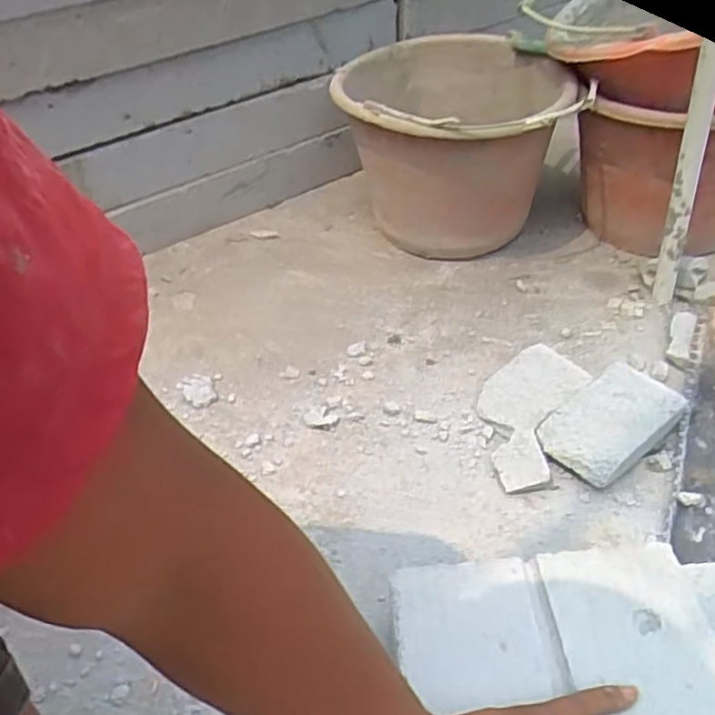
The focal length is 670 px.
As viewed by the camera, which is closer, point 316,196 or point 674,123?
point 674,123

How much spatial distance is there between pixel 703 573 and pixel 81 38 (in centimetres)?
82.5

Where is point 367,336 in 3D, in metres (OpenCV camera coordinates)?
(0.011, -0.024, 0.773)

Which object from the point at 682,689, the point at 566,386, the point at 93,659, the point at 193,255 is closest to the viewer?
the point at 682,689

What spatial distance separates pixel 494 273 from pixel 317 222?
0.276 m

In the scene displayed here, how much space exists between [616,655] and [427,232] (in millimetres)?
547

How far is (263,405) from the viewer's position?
0.702 meters

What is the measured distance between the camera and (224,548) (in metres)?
0.241

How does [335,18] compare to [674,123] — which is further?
[335,18]

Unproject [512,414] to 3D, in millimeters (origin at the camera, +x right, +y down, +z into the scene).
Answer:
(150, 55, 651)

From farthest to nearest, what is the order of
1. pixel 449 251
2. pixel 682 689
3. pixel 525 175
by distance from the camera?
pixel 449 251 → pixel 525 175 → pixel 682 689

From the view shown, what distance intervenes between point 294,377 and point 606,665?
421 millimetres

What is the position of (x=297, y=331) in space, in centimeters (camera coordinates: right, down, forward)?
(-7.0, -3.0, 79.0)

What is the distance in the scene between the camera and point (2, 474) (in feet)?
0.510

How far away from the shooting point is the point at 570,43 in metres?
0.730

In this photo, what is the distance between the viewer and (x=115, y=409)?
17.7 cm

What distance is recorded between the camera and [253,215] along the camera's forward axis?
100.4cm

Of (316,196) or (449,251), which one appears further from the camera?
(316,196)

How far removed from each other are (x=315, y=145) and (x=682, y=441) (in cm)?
65.6

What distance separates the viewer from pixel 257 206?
3.318ft

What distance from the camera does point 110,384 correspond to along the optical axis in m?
0.175

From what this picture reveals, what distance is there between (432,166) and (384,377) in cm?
24.5

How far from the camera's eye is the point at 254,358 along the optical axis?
0.758 metres
